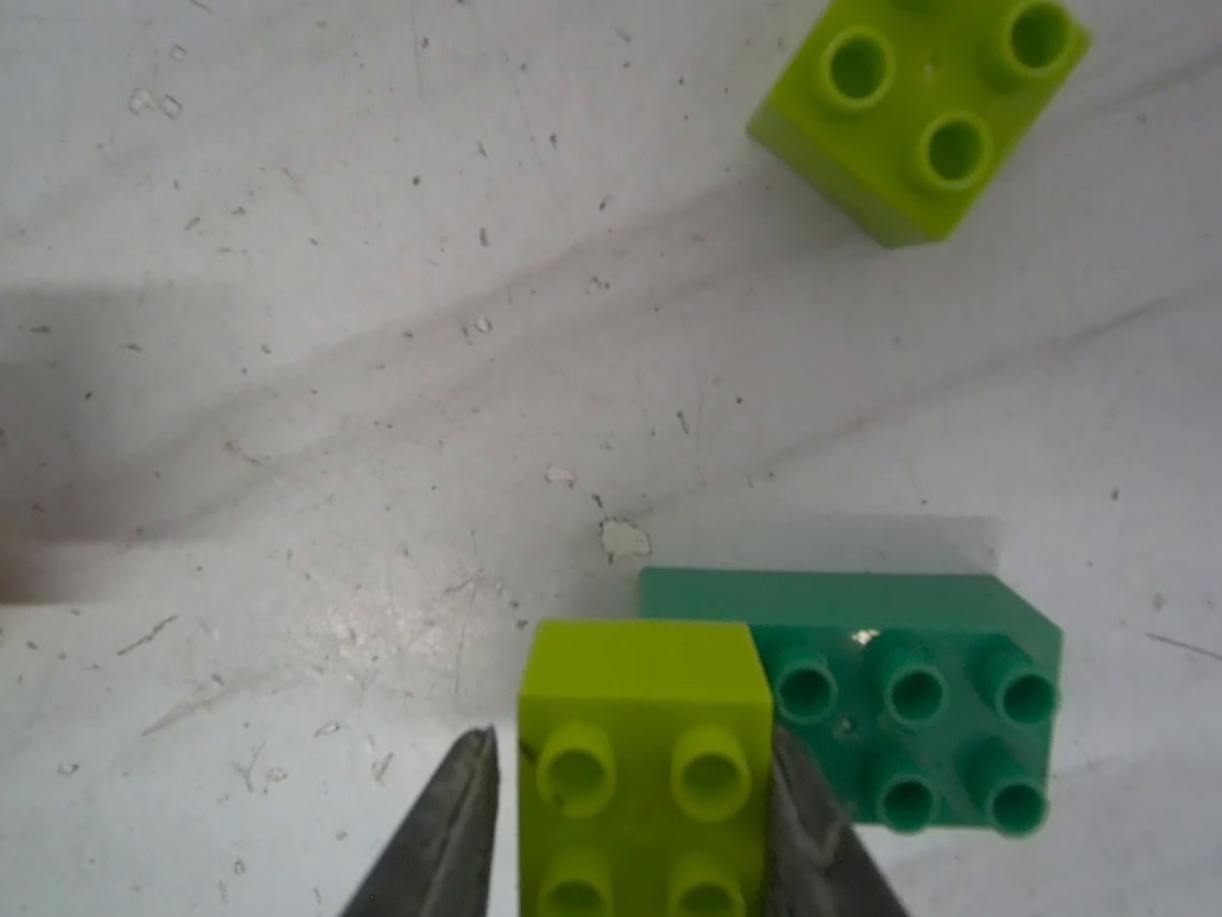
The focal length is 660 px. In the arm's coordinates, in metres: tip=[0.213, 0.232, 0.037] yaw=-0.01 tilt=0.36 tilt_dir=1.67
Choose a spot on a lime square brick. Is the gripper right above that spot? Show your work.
Lime square brick: at (641, 780)
Going straight down, the gripper lands at: (635, 764)
Error right in the picture ~ 0.001 m
Error up in the picture ~ 0.008 m (measured in the arm's xy plane; from this camera angle, the point appears below the landing spot)
Picture right, in the arm's axes = (cos(yaw), sin(yaw)) = (cos(-0.01), sin(-0.01)) = (1.000, -0.010)
Picture up, in the arm's axes = (-sin(yaw), cos(yaw)) = (0.010, 1.000)
Move = error right * picture right + error up * picture up = 0.001 * (1.000, -0.010) + 0.008 * (0.010, 1.000) = (0.001, 0.008) m
Target = tip + move = (0.213, 0.232) + (0.001, 0.008) = (0.214, 0.240) m
Distance to move = sqrt(0.001**2 + 0.008**2) = 0.008 m
Lined up (within 0.02 m)? 0.008 < 0.02, so yes
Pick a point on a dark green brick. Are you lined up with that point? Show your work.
Dark green brick: at (913, 697)
Going straight down, the gripper lands at: (635, 764)
Error right in the picture ~ 0.040 m
Error up in the picture ~ 0.008 m
Picture right, in the arm's axes = (cos(yaw), sin(yaw)) = (cos(-0.01), sin(-0.01)) = (1.000, -0.010)
Picture up, in the arm's axes = (-sin(yaw), cos(yaw)) = (0.010, 1.000)
Move = error right * picture right + error up * picture up = 0.040 * (1.000, -0.010) + 0.008 * (0.010, 1.000) = (0.040, 0.008) m
Target = tip + move = (0.213, 0.232) + (0.040, 0.008) = (0.253, 0.240) m
Distance to move = sqrt(0.040**2 + 0.008**2) = 0.041 m
Lined up (within 0.02 m)? 0.041 >= 0.02, so no
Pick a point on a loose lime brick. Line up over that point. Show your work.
Loose lime brick: at (919, 66)
Going straight down, the gripper lands at: (635, 764)
Error right in the picture ~ 0.037 m
Error up in the picture ~ 0.090 m
Picture right, in the arm's axes = (cos(yaw), sin(yaw)) = (cos(-0.01), sin(-0.01)) = (1.000, -0.010)
Picture up, in the arm's axes = (-sin(yaw), cos(yaw)) = (0.010, 1.000)
Move = error right * picture right + error up * picture up = 0.037 * (1.000, -0.010) + 0.090 * (0.010, 1.000) = (0.038, 0.090) m
Target = tip + move = (0.213, 0.232) + (0.038, 0.090) = (0.251, 0.322) m
Distance to move = sqrt(0.038**2 + 0.090**2) = 0.098 m
Lined up to begin with (within 0.02 m)? 0.098 >= 0.02, so no
